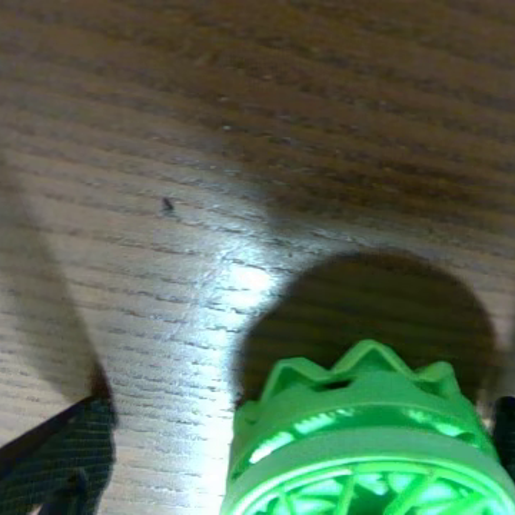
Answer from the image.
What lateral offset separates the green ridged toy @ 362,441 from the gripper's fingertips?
0.011 metres right
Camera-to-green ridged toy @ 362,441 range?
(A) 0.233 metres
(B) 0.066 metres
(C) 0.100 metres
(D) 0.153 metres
(B)
